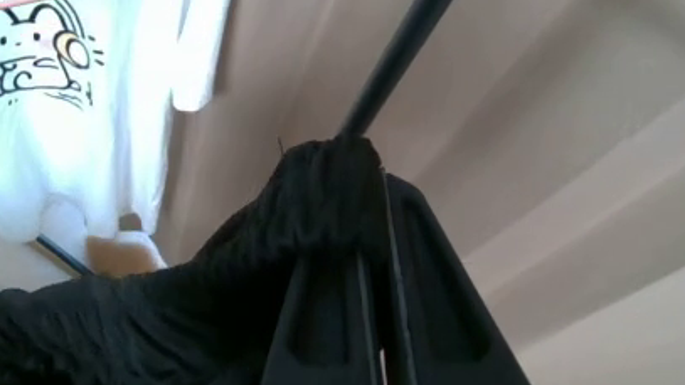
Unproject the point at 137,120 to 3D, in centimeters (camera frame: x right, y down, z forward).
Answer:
(-28.1, -9.9, 73.7)

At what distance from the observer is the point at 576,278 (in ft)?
2.246

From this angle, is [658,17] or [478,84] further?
[478,84]

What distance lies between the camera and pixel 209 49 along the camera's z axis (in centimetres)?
65.1

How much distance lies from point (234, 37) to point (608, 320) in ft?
1.955

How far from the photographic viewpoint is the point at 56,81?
684 millimetres

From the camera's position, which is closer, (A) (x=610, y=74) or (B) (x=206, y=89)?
(A) (x=610, y=74)

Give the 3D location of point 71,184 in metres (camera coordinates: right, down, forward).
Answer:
(-0.432, -0.014, 0.851)

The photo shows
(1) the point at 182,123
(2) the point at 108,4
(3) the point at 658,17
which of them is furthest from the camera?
(1) the point at 182,123

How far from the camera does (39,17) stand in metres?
0.594

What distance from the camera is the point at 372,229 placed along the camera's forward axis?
96mm

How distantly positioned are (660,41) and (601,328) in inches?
15.82

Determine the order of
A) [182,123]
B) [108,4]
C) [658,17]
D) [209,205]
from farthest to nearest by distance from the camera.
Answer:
[209,205] → [182,123] → [108,4] → [658,17]

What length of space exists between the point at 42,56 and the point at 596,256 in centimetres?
69.8

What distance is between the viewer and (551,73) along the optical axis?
54.5 cm

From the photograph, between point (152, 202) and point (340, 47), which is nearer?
point (340, 47)

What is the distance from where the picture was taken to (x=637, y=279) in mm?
637

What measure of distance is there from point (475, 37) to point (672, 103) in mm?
187

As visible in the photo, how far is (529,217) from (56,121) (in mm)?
640

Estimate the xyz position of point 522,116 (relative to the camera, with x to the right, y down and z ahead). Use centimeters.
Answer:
(19.1, -8.1, 59.2)

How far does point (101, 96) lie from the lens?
2.225ft

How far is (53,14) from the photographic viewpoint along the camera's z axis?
592mm

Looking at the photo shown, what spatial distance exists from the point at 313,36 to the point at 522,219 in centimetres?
34.9
